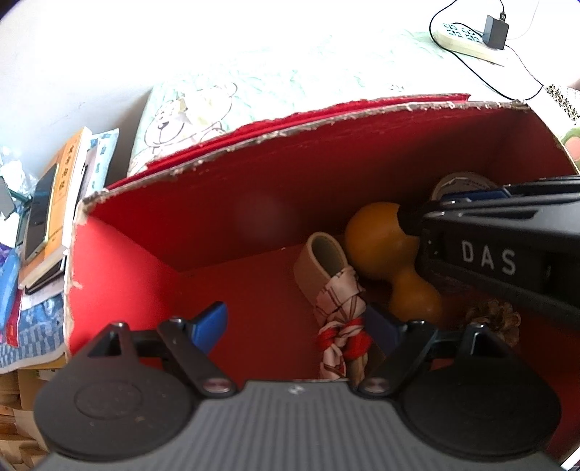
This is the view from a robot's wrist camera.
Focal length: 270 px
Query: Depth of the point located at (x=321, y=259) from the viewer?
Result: Approx. 181 mm.
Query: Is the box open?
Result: Yes, it's open.
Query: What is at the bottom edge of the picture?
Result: It's the black gripper, with its two fingers pointing forward.
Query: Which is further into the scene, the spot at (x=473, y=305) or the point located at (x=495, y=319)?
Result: The spot at (x=473, y=305).
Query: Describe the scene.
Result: A black gripper reaches over an open red box holding a few items, including a tan object with red bands and an orange-brown rounded one. A dark cylindrical object with white markings juts in from the right. Behind the box is a pale patterned surface with a cable, and other items are stacked on the left.
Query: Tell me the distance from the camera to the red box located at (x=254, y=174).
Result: Approx. 136 mm.
